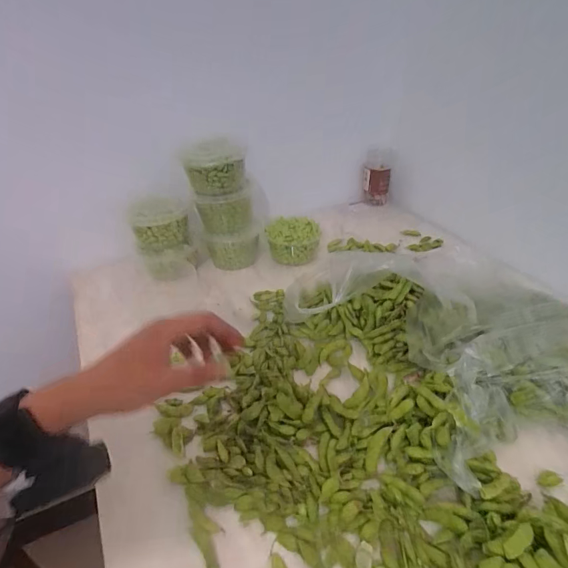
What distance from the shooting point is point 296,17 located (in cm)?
32.7

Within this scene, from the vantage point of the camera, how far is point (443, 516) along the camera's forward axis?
351 millimetres

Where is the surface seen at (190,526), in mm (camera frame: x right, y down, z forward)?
(-85, 220, 354)

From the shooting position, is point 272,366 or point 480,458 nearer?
point 480,458

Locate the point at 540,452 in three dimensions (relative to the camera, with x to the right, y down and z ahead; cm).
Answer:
(27.5, 18.0, 41.7)

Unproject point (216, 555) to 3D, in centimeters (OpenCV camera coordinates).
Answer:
(-5.7, 23.0, 33.0)

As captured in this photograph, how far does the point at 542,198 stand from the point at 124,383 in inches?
30.11

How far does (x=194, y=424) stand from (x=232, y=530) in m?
0.122

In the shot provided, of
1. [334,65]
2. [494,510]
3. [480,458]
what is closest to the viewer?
[494,510]

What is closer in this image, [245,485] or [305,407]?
[245,485]

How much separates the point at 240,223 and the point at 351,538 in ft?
1.541

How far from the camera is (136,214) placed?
0.611 metres

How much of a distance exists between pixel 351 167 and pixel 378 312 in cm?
38.5

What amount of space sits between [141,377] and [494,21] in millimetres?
535

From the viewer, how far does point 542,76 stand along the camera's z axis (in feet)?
1.745

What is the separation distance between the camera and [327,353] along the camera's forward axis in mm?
523

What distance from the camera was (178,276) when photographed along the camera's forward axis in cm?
68.9

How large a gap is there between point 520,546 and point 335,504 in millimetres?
148

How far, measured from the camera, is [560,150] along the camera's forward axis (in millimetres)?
643

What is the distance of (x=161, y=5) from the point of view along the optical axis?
0.287 metres

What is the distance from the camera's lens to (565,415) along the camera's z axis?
16.79 inches

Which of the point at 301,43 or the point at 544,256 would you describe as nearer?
the point at 301,43

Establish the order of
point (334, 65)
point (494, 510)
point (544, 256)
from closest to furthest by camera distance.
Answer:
point (494, 510)
point (334, 65)
point (544, 256)
